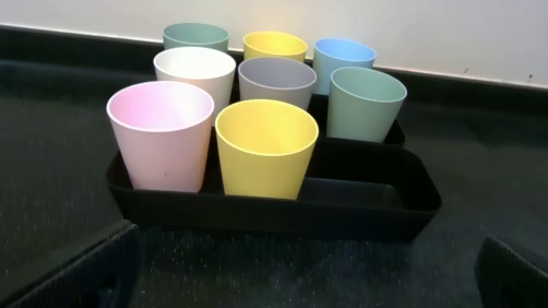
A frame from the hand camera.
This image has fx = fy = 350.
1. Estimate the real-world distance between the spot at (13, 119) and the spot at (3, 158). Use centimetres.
7.9 cm.
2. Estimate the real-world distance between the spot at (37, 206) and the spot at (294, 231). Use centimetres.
21.0 cm.
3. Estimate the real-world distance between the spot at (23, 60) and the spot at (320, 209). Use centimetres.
49.9 cm.
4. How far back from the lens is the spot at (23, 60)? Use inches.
20.5 in.
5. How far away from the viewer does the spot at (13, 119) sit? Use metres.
0.401 m.
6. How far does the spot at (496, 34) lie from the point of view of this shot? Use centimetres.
47.4 cm.
